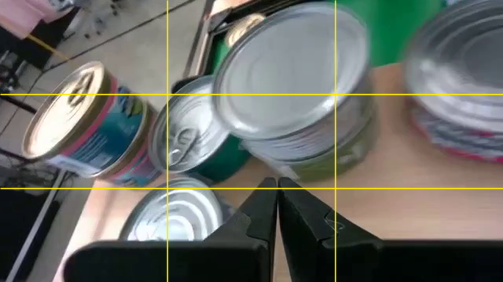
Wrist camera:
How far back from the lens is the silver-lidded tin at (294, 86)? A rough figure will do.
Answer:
roughly 5 inches
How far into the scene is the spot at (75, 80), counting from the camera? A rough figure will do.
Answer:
roughly 8 inches
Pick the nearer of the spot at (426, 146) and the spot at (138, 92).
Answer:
the spot at (426, 146)
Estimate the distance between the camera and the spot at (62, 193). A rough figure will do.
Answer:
roughly 85 inches
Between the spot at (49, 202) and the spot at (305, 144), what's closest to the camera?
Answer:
the spot at (305, 144)
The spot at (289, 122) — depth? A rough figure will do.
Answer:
roughly 5 inches
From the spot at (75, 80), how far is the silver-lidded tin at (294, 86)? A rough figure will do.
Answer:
roughly 8 inches
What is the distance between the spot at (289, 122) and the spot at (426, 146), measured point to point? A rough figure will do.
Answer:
roughly 3 inches
